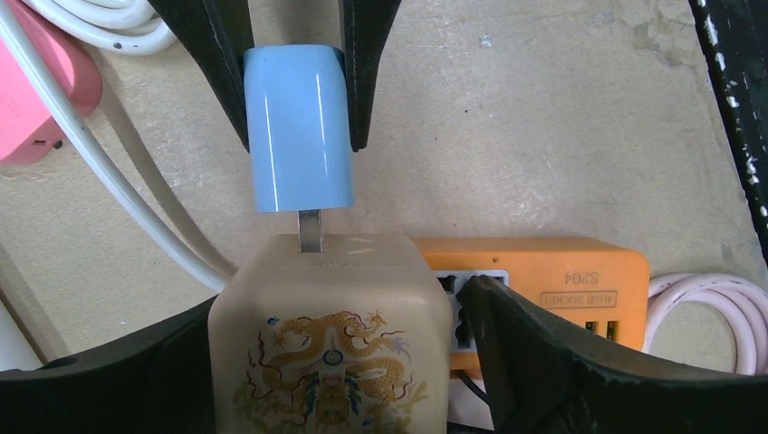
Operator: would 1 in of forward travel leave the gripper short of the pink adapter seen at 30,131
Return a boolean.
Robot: True
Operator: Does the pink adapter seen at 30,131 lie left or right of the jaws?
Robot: Left
